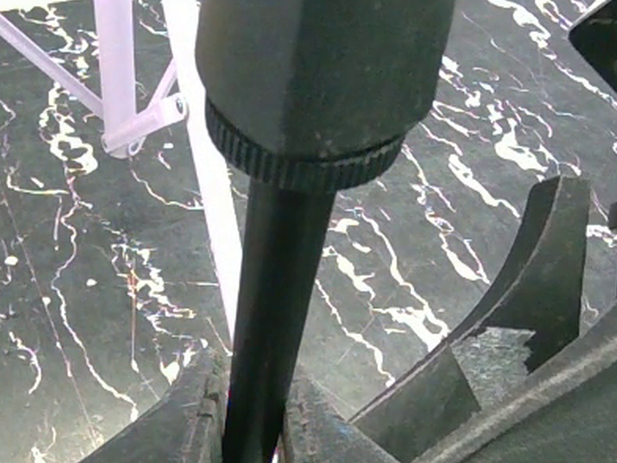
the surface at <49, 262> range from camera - 38 cm
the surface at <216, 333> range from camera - 37 cm
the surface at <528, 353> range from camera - 20 cm
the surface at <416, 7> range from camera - 7 cm
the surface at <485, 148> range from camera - 52 cm
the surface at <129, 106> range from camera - 39 cm
